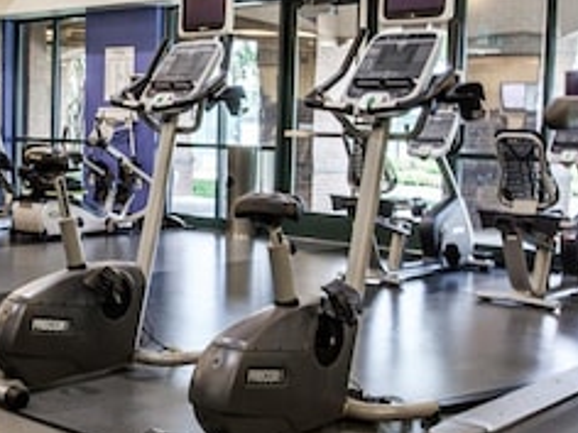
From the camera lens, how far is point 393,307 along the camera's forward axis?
21.1 feet

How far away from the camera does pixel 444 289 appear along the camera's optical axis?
23.5 feet

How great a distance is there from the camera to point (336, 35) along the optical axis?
9.72m

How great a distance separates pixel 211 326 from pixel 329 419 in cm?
184

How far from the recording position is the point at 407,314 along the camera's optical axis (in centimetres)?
621

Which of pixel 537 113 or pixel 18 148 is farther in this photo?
pixel 18 148

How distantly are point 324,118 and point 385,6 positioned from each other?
3240mm

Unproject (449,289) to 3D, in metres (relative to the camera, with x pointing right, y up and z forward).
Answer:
(1.09, -0.51, 7.17)

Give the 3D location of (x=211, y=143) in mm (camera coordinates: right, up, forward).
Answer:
(-811, 766, 10247)

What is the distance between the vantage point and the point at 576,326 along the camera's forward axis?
6.13 meters

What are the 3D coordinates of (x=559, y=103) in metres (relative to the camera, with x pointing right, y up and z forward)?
(0.89, 0.38, 3.50)

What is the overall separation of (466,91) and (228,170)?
5750 millimetres

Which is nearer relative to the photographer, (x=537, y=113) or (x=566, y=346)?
(x=566, y=346)

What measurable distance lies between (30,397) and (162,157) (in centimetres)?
121

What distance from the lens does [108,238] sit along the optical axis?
9.19 meters

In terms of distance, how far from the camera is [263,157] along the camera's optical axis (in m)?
9.99

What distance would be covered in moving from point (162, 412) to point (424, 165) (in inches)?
231

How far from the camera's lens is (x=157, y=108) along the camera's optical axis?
4465 millimetres

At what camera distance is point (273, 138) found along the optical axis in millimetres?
9989

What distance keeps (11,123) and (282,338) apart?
30.7 feet

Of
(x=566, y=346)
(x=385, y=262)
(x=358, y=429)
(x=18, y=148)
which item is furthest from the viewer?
(x=18, y=148)

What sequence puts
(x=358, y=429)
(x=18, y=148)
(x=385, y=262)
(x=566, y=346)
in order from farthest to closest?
(x=18, y=148), (x=385, y=262), (x=566, y=346), (x=358, y=429)
